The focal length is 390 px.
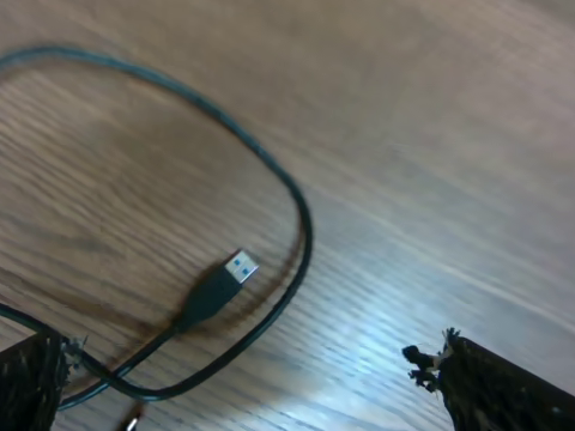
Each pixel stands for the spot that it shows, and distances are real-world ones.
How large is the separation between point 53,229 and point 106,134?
0.055 m

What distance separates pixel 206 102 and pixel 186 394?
150mm

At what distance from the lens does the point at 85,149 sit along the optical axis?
0.194 m

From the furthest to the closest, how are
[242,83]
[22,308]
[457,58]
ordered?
[457,58] → [242,83] → [22,308]

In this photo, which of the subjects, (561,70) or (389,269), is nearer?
(389,269)

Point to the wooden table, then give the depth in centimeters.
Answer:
[473, 143], 22.9 centimeters

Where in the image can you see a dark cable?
(306,244)

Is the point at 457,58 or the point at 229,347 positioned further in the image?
the point at 457,58

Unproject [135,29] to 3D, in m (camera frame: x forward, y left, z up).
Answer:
(0.209, 0.084, 0.103)

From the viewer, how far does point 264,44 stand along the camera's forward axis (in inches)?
8.63

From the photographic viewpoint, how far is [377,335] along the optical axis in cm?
20.3

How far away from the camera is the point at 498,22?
246mm

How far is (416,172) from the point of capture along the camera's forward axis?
0.221 m

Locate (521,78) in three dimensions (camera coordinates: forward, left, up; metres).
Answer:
(0.241, -0.139, 0.082)

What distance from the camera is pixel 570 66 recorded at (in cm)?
24.8

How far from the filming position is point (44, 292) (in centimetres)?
18.0

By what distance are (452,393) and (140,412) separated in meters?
0.147

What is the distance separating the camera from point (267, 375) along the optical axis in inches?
7.52

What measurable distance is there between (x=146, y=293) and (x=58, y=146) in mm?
89
